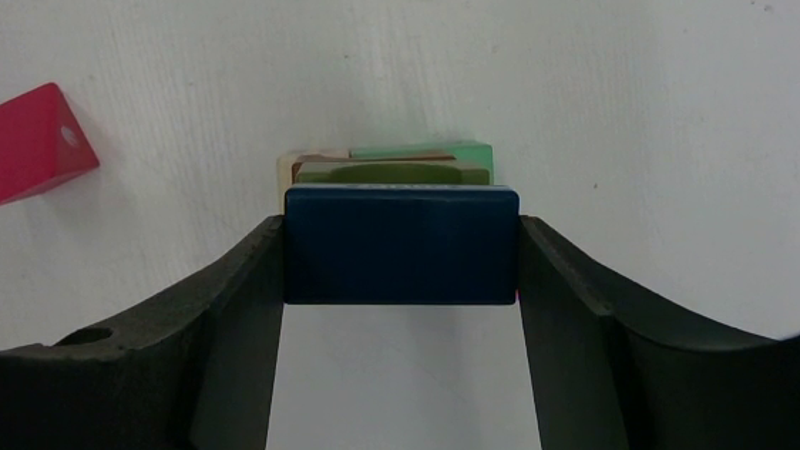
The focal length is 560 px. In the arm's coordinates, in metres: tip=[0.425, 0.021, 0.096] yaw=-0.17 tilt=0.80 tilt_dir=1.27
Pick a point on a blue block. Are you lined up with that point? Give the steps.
Blue block: at (362, 242)
Where the gripper would land if it went straight down: (407, 215)
Offset right in the image ≈ -0.012 m
Offset up in the image ≈ -0.004 m
Image right, in the arm's axes = (cos(yaw), sin(yaw)) = (cos(-0.17), sin(-0.17)) = (0.986, -0.169)
Image up, in the arm's axes = (-sin(yaw), cos(yaw)) = (0.169, 0.986)
Move = offset right · image right + offset up · image up = -0.012 · (0.986, -0.169) + (-0.004) · (0.169, 0.986) = (-0.013, -0.002) m
New position = tip + move = (0.425, 0.021) + (-0.013, -0.002) = (0.412, 0.019) m
Distance to move = √((-0.013)² + (-0.002)²) = 0.013 m
Lined up (within 0.02 m)? 0.013 < 0.02, so yes
